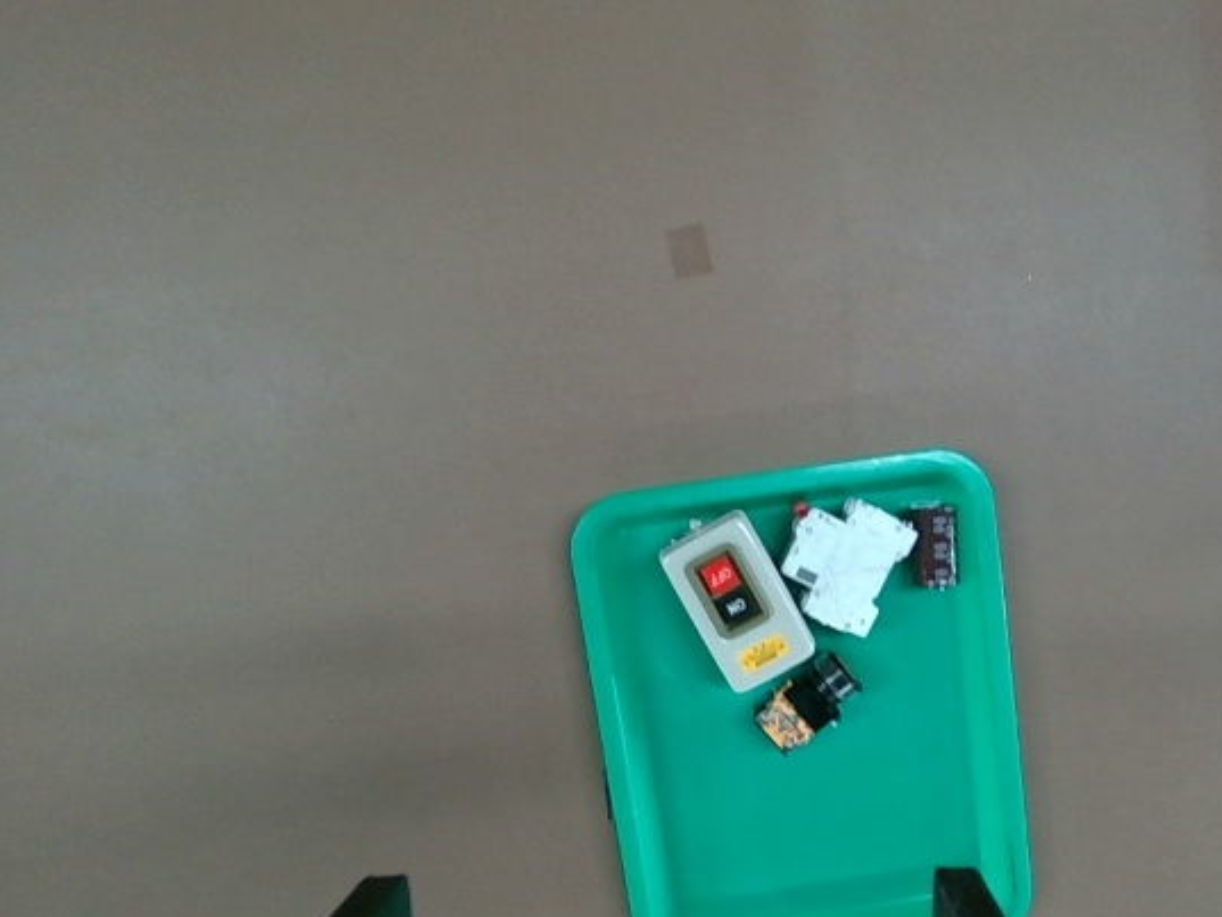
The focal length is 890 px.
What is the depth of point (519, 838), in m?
0.59
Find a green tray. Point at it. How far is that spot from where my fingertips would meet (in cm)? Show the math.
Where the fingertips would meet: at (677, 889), depth ≈ 16.4 cm
Green tray: at (783, 913), depth ≈ 60.3 cm
Forward = object depth − fingertip depth = 60.3 − 16.4 = 43.9 cm
Right of the fingertips ≈ 4.5 cm
Down from the fingertips ≈ 18.3 cm
Straight-line distance = √(forward² + right² + down²) = √(43.9² + 4.5² + 18.3²) = 47.8 cm
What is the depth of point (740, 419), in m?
0.56
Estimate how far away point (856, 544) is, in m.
0.54
